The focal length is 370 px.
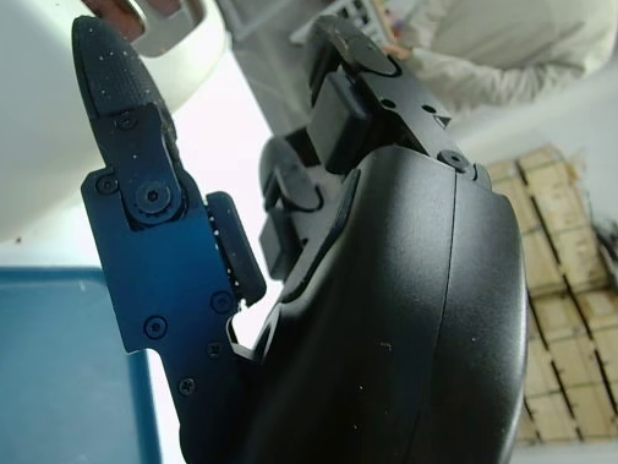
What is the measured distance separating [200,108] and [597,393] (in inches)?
148.27

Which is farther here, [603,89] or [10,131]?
[603,89]

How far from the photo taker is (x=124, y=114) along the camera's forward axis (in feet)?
0.24

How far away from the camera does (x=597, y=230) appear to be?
3010 mm

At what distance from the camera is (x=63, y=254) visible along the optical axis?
0.23m

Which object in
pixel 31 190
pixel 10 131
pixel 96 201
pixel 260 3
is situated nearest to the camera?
pixel 96 201

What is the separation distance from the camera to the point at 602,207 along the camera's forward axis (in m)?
2.99

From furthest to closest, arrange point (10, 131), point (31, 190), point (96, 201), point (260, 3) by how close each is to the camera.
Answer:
point (260, 3) > point (31, 190) > point (10, 131) > point (96, 201)

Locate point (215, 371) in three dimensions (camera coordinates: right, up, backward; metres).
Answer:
(-0.017, -0.026, -0.067)

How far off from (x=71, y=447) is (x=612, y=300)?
3.70 m

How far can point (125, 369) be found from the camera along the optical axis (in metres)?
0.24

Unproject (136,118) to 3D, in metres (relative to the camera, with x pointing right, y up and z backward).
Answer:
(-0.035, 0.023, -0.072)

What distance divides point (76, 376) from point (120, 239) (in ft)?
0.65

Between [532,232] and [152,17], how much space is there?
3.52 metres

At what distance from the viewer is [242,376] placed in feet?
0.22

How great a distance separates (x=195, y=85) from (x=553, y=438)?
157.47 inches

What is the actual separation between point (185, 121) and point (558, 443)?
12.886 ft

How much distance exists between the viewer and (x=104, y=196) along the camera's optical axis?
2.74 inches

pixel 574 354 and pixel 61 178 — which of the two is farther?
pixel 574 354

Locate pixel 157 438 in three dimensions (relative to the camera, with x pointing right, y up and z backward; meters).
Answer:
(-0.103, -0.141, -0.240)

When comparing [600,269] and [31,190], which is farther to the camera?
[600,269]

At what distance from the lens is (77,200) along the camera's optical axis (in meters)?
0.25

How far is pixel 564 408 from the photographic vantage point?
312.3cm
